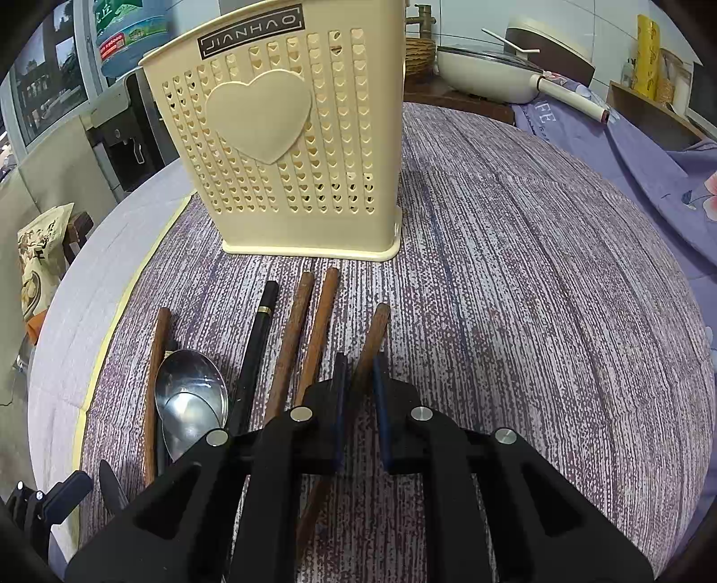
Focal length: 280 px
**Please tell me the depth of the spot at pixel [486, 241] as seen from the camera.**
17.9 centimeters

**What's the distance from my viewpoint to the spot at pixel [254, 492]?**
4.6 centimeters

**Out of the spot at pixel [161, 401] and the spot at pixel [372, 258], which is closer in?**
the spot at pixel [161, 401]

